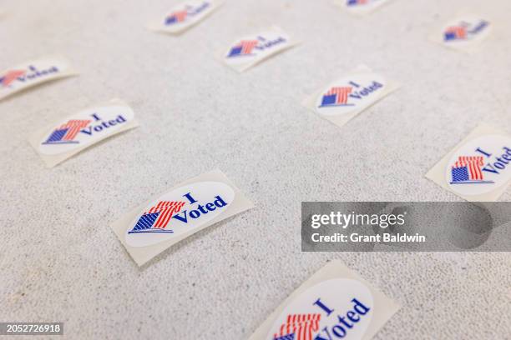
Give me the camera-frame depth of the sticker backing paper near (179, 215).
about 23.7 cm

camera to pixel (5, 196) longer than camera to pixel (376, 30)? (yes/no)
no

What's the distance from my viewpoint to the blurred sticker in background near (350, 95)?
about 28.5 cm

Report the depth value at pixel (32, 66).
about 32.5 cm

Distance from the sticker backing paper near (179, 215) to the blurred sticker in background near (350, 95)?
about 11.4 cm

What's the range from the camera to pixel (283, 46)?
about 32.3 cm

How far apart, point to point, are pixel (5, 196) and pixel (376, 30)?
about 23.1 cm

